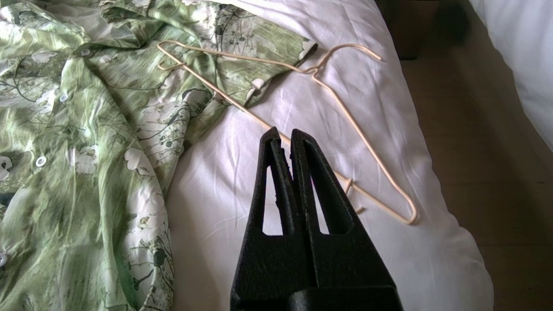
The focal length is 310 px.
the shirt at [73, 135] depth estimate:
35.0 centimetres
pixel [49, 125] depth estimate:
35.8 centimetres
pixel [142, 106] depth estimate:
38.2 centimetres
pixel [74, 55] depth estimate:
42.4 centimetres
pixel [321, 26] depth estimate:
49.2 centimetres
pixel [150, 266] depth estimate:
24.7 centimetres
